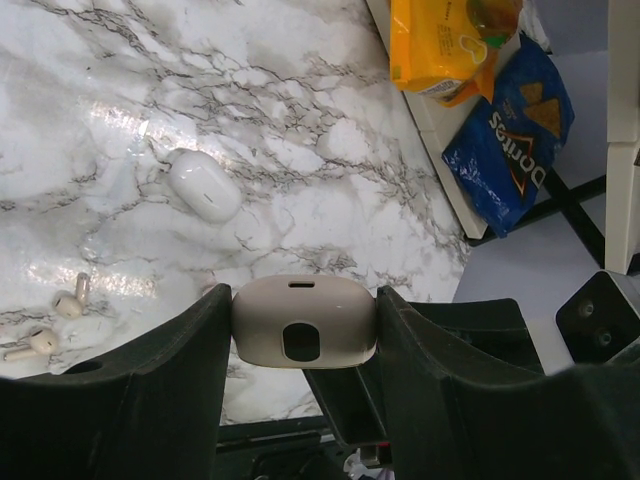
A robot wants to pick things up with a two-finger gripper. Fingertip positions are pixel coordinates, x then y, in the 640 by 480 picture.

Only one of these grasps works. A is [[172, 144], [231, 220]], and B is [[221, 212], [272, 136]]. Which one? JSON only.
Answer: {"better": "A", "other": "finger_hits_object"}

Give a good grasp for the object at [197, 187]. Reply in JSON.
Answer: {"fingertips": [[175, 213], [227, 161]]}

